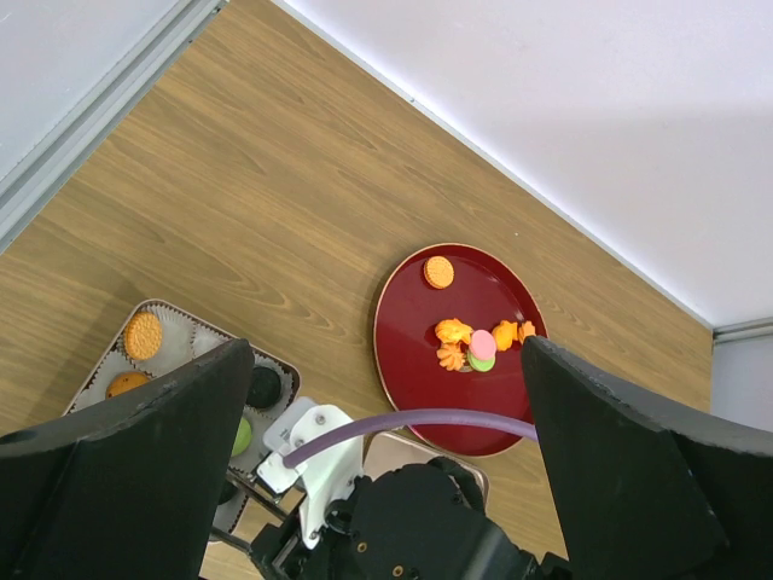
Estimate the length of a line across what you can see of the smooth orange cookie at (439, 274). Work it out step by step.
True size ≈ 4.7 cm
Opposite edges: (439, 256), (439, 288)
Size in pixels = 288 - 256 = 32 px
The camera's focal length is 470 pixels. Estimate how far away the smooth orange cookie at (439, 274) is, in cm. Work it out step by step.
Depth = focal length * true size / size in pixels = 470 * 4.7 / 32 = 69.0 cm
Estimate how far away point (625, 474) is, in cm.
8.5
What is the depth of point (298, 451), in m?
0.241
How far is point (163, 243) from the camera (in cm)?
53.1
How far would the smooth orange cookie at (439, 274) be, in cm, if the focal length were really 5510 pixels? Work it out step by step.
Depth = focal length * true size / size in pixels = 5510 * 4.7 / 32 = 809.3 cm
